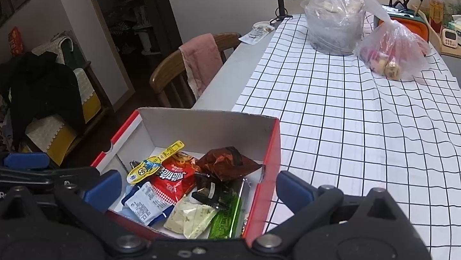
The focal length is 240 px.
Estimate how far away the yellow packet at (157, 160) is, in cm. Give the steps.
Actual span: about 12.2 cm
Edges: (127, 181), (183, 143)
Span in pixels = sqrt((183 - 127)^2 + (181 - 143)^2) = 68 px
Distance = focal length * actual span / span in pixels = 240 * 12.2 / 68 = 43.1 cm
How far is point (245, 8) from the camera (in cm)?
105.2
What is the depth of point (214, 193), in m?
0.34
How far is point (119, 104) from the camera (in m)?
2.18
